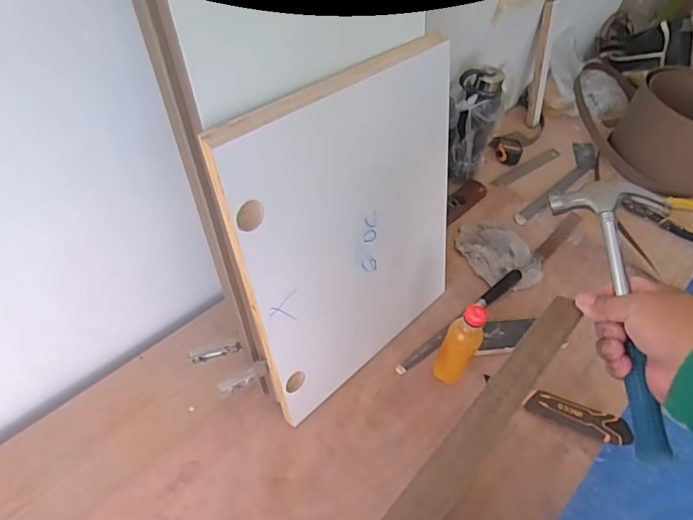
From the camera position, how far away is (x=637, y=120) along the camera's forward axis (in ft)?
4.037

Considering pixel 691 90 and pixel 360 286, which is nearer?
pixel 360 286

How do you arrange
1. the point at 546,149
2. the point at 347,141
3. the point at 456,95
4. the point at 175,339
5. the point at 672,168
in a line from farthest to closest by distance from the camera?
the point at 546,149 → the point at 672,168 → the point at 456,95 → the point at 175,339 → the point at 347,141

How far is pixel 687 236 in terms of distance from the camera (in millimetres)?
1103

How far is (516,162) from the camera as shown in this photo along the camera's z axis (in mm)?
1241

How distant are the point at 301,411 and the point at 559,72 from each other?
1.144 meters

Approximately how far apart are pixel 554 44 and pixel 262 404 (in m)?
1.170

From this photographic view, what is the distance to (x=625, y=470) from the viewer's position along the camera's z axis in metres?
1.386

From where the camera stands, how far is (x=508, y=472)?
736 millimetres

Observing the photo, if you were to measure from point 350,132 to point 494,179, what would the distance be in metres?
0.686

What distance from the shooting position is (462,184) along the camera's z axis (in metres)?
1.143

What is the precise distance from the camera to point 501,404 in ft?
1.251

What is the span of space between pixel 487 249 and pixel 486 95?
315 millimetres

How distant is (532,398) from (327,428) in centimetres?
33.4

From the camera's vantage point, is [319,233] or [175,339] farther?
[175,339]

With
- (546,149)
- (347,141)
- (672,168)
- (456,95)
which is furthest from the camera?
(546,149)

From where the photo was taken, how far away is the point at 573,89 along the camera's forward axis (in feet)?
4.450

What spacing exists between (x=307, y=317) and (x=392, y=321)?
212 mm

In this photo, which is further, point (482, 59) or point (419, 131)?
point (482, 59)

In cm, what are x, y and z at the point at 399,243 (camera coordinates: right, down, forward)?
(8.2, -2.6, 76.6)

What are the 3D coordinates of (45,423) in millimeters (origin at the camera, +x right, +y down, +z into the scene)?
(-438, 238, 726)

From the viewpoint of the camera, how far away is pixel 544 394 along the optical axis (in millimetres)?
810

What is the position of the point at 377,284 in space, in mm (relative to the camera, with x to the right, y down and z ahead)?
(47, 37, 763)
